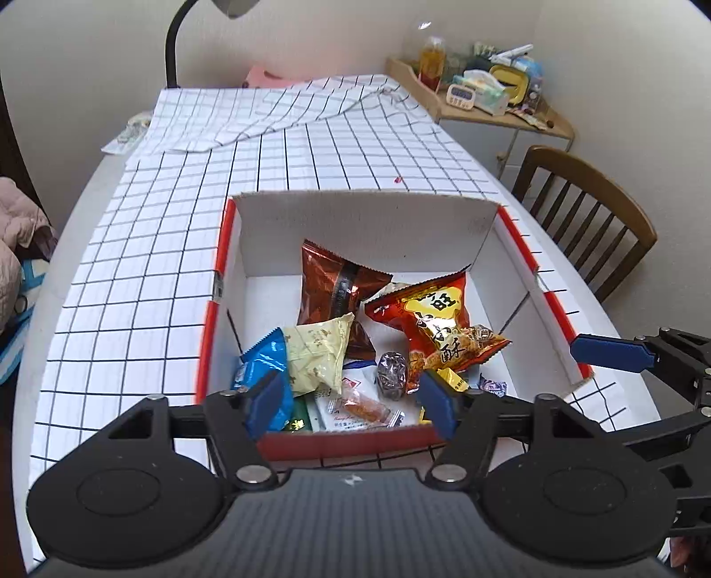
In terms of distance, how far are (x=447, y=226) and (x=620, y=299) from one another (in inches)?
37.72

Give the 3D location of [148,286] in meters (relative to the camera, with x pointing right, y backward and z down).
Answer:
(-0.241, -0.343, -0.012)

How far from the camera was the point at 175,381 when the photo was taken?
0.278 metres

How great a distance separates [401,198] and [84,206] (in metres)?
0.531

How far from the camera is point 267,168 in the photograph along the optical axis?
20.37 inches

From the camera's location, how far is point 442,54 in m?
0.710

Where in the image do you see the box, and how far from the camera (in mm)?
(365,214), 324 mm

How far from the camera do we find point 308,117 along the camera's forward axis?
670 mm

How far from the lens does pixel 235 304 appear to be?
0.283 m

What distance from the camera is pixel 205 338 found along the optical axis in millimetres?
194

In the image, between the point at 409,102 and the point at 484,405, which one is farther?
the point at 409,102

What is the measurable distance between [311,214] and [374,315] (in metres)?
0.115

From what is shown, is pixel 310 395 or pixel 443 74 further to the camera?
pixel 443 74

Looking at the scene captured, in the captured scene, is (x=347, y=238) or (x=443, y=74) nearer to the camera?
(x=347, y=238)

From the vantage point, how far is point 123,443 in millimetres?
61

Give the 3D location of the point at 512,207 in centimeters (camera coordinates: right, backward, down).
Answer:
(28.4, -52.5, -15.6)

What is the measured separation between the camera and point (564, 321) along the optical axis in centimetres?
23.8

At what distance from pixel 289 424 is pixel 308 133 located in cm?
57.6
